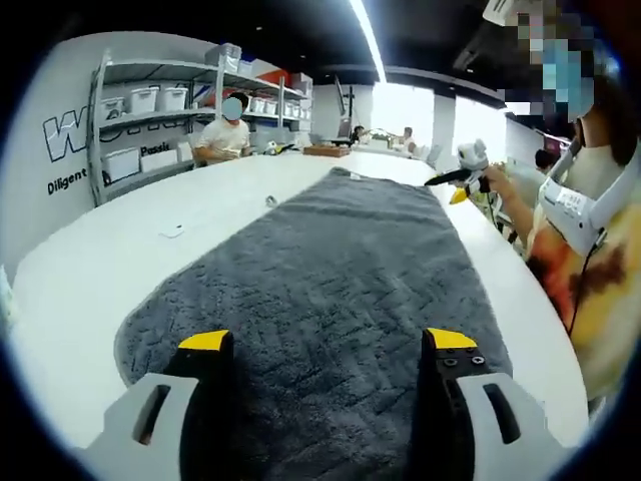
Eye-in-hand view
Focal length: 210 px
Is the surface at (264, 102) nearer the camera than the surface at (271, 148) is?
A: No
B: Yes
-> A
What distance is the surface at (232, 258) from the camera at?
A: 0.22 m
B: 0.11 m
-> A
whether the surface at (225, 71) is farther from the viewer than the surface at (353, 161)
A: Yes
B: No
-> A
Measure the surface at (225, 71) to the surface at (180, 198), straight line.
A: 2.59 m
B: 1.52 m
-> A
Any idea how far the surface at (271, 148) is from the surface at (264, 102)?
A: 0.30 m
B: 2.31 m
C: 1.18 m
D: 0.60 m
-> B
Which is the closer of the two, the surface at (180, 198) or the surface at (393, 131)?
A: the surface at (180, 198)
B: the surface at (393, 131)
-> A
